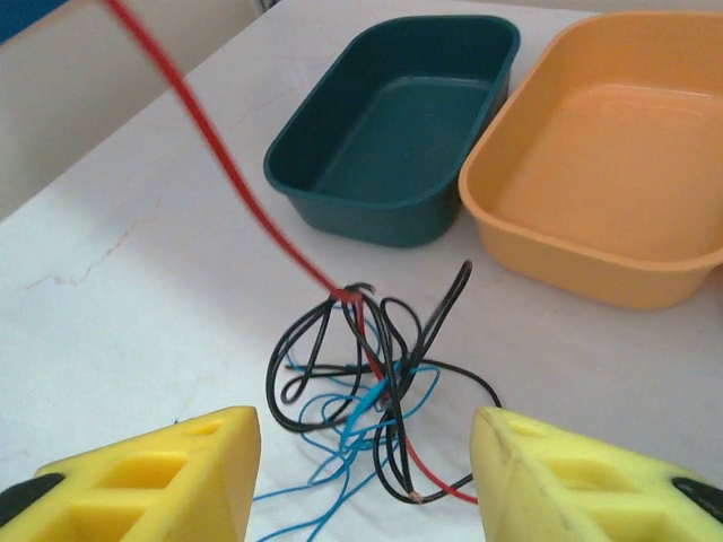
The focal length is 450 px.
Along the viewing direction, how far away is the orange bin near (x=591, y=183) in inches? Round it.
about 13 inches
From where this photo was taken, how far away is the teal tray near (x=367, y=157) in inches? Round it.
about 17 inches
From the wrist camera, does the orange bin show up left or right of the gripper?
right
